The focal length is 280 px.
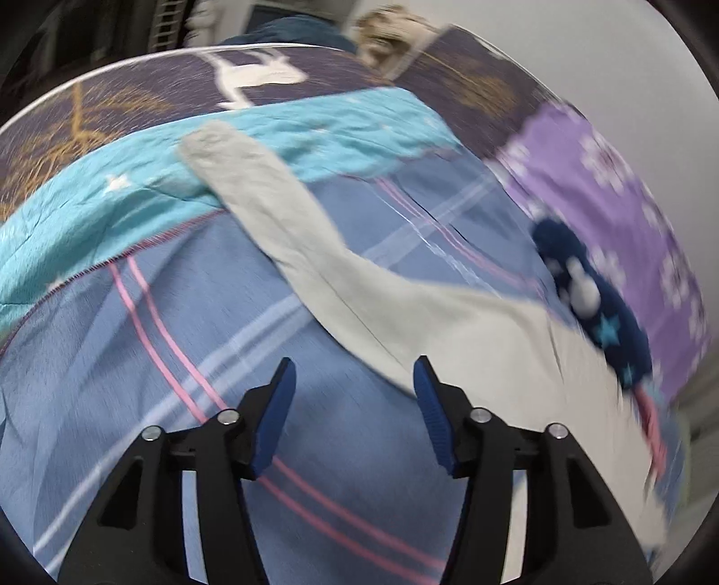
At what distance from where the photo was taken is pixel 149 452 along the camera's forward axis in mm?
50

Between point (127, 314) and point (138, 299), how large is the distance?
0.42 inches

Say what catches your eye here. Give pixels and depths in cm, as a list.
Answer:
- bare sheet [135,360]: 10.1 cm
- teal blanket [135,189]: 13.3 cm

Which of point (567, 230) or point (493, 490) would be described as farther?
point (567, 230)

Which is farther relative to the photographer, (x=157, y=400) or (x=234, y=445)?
(x=157, y=400)

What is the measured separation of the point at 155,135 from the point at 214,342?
187 mm

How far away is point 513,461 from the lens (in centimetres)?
5.2

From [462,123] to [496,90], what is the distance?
8.74 inches

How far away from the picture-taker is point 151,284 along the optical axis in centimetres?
12.3

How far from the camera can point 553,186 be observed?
702mm

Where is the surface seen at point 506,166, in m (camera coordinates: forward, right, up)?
(0.737, 0.492, 0.410)

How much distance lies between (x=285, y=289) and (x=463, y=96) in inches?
39.85

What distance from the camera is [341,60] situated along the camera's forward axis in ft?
1.490

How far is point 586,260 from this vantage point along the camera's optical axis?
0.331m

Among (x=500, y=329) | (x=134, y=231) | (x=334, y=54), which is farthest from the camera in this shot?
(x=334, y=54)

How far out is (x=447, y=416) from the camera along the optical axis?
76 millimetres

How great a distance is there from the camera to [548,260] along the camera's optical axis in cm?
40.0

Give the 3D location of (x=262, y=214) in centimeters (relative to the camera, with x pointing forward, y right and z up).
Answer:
(17.7, -6.4, 5.3)
